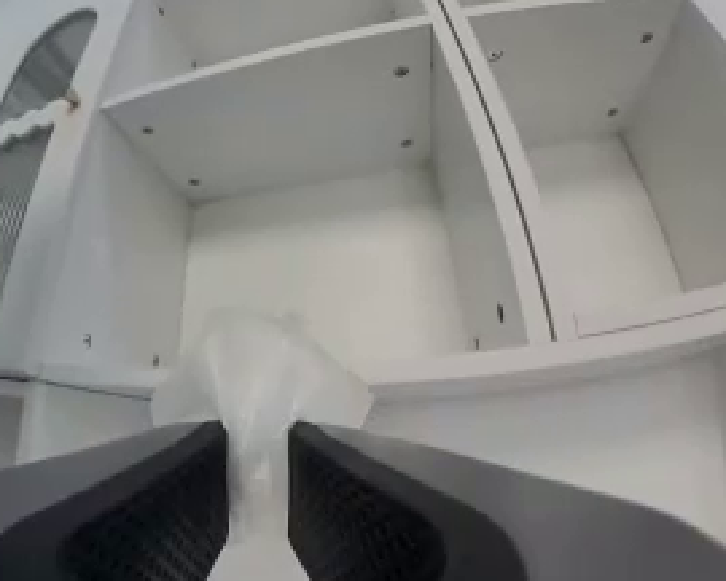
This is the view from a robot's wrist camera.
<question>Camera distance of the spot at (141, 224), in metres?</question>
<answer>0.462 metres</answer>
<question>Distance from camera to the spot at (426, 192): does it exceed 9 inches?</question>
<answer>yep</answer>
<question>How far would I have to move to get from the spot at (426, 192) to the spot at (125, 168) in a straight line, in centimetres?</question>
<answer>40.4 centimetres</answer>
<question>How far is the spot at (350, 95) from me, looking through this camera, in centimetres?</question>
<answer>42.8 centimetres</answer>
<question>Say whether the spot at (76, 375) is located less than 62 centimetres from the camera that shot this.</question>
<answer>yep</answer>
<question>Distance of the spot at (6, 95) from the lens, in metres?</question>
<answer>0.420 metres</answer>
